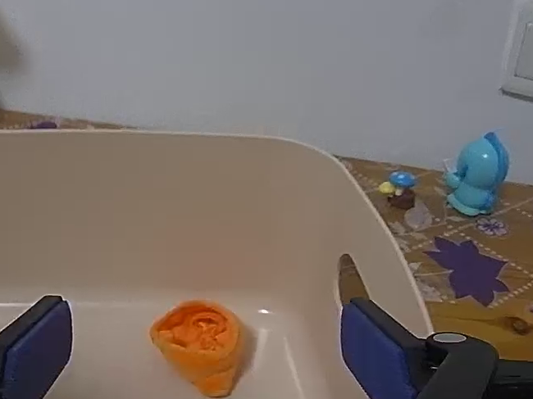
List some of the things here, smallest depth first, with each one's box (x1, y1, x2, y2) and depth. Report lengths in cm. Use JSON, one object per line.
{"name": "orange cloth", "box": [150, 300, 243, 397], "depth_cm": 31.7}
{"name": "blue toy figurine", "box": [445, 132, 509, 216], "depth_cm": 45.6}
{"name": "small colorful toy", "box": [378, 170, 417, 210], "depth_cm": 48.4}

